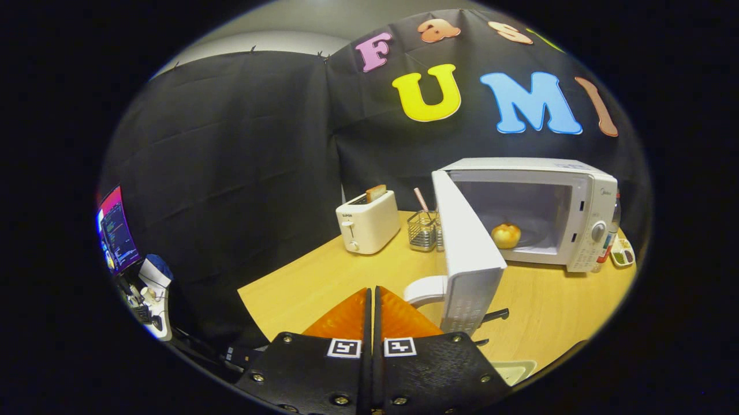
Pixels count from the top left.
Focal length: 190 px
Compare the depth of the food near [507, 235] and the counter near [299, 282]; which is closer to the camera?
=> The food
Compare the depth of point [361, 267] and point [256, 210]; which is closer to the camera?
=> Point [361, 267]
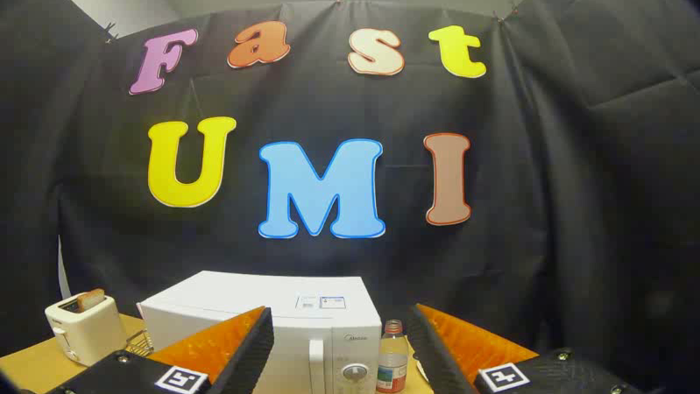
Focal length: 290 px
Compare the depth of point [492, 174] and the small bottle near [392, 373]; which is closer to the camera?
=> The small bottle near [392, 373]
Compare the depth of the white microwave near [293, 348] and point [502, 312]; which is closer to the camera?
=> The white microwave near [293, 348]
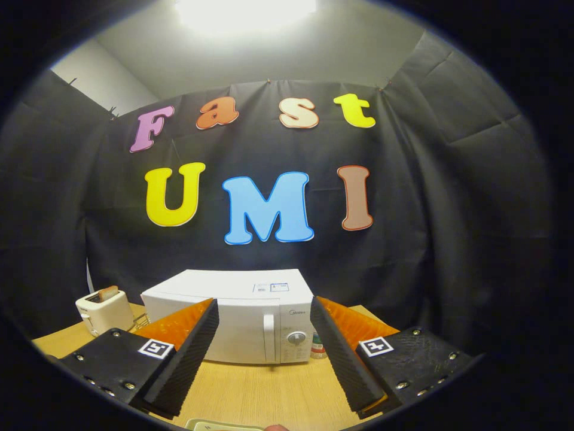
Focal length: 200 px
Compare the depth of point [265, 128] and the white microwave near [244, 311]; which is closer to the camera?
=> The white microwave near [244, 311]
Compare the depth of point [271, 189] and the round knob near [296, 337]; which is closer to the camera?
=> The round knob near [296, 337]
